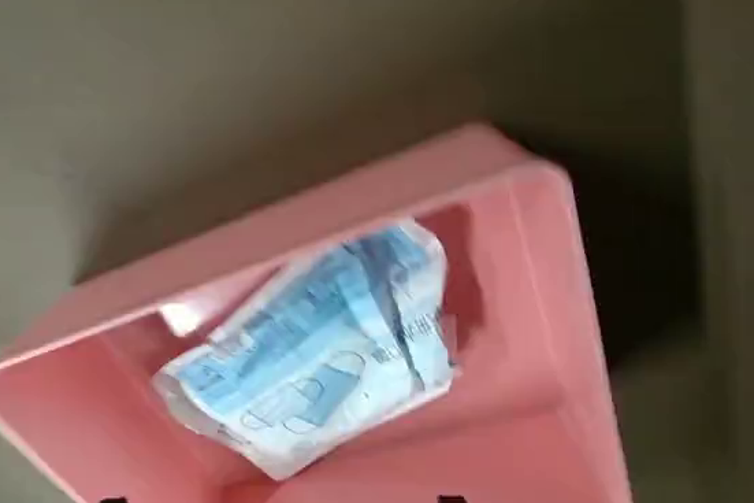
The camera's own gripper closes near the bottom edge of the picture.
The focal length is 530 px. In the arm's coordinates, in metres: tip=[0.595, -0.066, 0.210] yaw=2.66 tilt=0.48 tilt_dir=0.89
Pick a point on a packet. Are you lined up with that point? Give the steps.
Packet: at (316, 348)
Going straight down, the gripper lands at: (336, 221)
Gap right in the image: about -0.012 m
Gap up in the image: about -0.079 m
Image right, in the arm's axes = (cos(yaw), sin(yaw)) = (cos(2.66), sin(2.66)) = (-0.886, 0.463)
Image up, in the arm's axes = (-sin(yaw), cos(yaw)) = (-0.463, -0.886)
Move = gap right * image right + gap up * image up = -0.012 * (-0.886, 0.463) + (-0.079) * (-0.463, -0.886) = (0.047, 0.064) m
New position = tip + move = (0.595, -0.066) + (0.047, 0.064) = (0.642, -0.002) m
Length of the move = sqrt(0.047^2 + 0.064^2) = 0.079 m
Lined up (within 0.02 m)? 0.079 >= 0.02, so no
